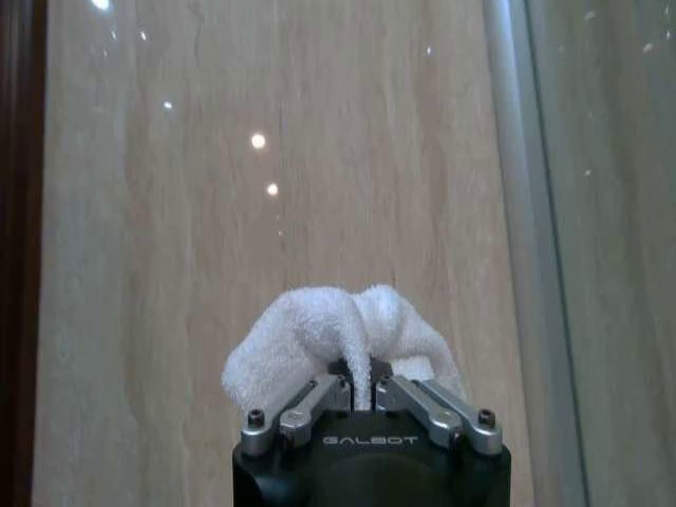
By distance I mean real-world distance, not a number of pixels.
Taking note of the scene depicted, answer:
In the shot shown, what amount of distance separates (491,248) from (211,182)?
29.6cm

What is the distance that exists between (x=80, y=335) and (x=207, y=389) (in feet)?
0.417

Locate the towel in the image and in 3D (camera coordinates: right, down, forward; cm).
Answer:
(316, 334), at (-1.4, 3.3, 20.0)

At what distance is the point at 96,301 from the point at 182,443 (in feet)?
0.434

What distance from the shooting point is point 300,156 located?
0.361m

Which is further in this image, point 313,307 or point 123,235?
point 123,235

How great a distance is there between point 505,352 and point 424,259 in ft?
0.357

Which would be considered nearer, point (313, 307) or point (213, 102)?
point (313, 307)

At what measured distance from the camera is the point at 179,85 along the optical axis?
1.171 feet

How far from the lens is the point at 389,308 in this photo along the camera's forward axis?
20.7cm

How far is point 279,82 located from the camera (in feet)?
1.204

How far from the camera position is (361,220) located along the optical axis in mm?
358

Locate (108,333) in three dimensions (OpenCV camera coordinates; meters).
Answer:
(-0.224, 0.054, 0.327)

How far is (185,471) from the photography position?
1.055 ft

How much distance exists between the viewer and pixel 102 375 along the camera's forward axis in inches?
12.73

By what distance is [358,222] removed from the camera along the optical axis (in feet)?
1.173

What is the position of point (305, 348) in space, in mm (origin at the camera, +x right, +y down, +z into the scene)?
(-21, 40, 202)

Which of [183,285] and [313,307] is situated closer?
[313,307]
